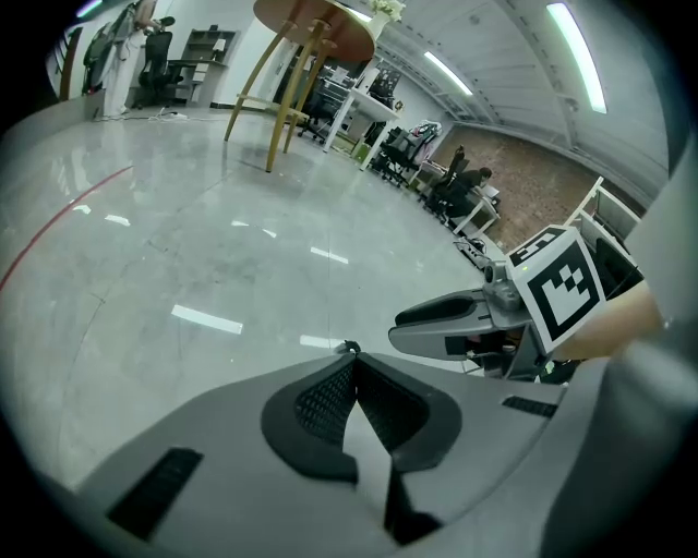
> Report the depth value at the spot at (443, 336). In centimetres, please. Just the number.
12.5
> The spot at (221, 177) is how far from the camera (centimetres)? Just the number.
42.4
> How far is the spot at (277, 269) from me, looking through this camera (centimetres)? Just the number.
32.1
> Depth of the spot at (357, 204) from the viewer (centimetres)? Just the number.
82.3
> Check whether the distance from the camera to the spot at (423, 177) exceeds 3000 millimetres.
Yep.
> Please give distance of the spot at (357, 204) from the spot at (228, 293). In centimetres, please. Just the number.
75.0
